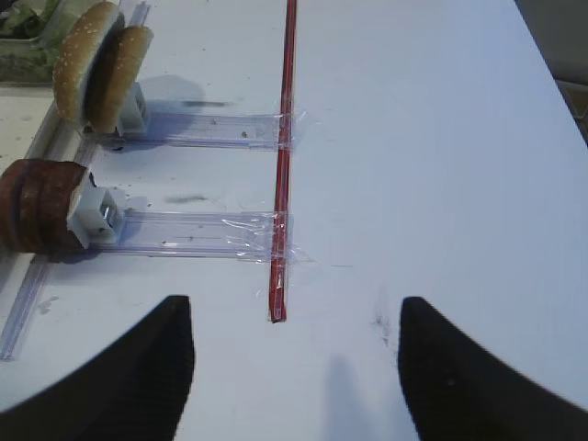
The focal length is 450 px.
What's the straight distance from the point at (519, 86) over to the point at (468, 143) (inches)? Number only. 4.1
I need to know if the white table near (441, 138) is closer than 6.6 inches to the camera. nope
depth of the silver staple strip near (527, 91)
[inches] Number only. silver staple strip not visible
